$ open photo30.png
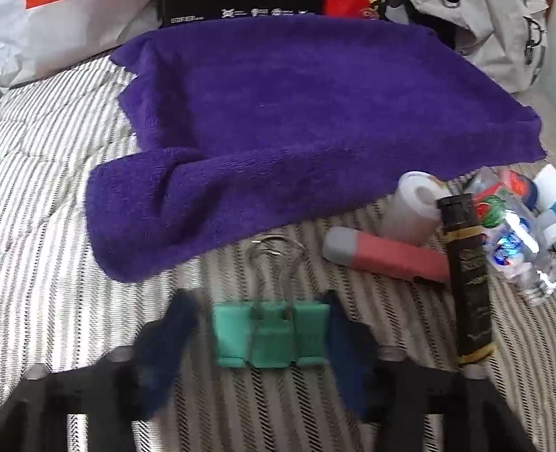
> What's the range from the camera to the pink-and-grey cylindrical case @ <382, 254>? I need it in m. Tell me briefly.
Maybe 0.130 meters.
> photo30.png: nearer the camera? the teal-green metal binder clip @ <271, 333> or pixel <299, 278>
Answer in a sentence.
The teal-green metal binder clip @ <271, 333> is closer.
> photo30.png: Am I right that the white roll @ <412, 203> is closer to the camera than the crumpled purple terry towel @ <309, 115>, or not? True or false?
true
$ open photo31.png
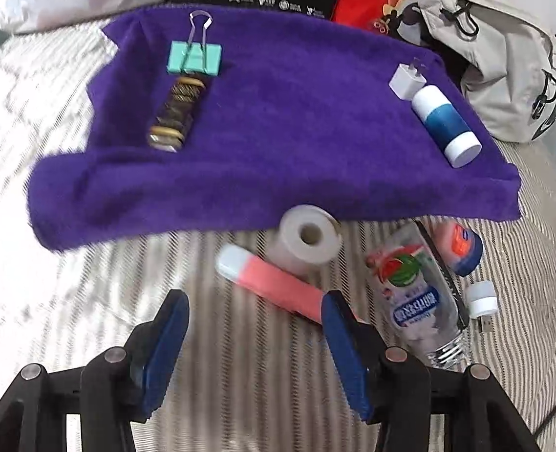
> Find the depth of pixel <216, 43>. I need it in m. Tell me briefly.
0.238 meters from the camera.
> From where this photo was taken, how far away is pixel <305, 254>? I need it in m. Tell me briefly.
Maybe 0.135 meters.
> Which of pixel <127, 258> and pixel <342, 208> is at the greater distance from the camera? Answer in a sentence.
The more distant is pixel <342, 208>.
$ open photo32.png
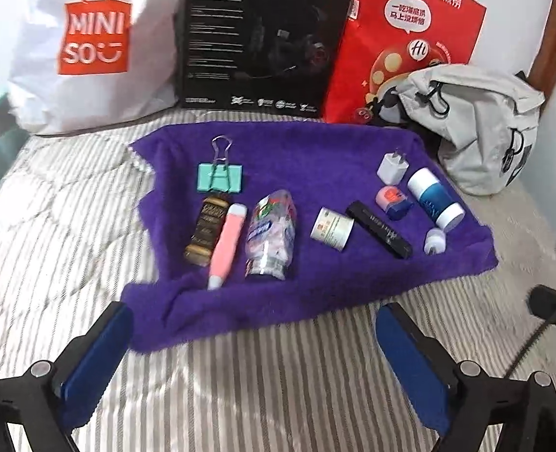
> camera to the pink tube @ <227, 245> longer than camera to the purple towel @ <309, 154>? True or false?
false
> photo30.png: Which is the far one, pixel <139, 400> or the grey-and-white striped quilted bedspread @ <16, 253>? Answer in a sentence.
The grey-and-white striped quilted bedspread @ <16, 253> is more distant.
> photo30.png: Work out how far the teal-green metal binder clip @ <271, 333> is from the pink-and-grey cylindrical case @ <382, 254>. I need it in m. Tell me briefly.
approx 0.062 meters
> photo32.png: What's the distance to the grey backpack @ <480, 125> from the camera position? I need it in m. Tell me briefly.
0.323 meters.
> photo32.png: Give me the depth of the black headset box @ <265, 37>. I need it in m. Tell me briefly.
Somewhere near 0.328 meters.
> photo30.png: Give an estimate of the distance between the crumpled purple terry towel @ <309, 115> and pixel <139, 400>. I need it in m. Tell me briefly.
approx 0.190 meters
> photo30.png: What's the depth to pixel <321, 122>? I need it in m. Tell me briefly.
Approximately 0.194 meters.
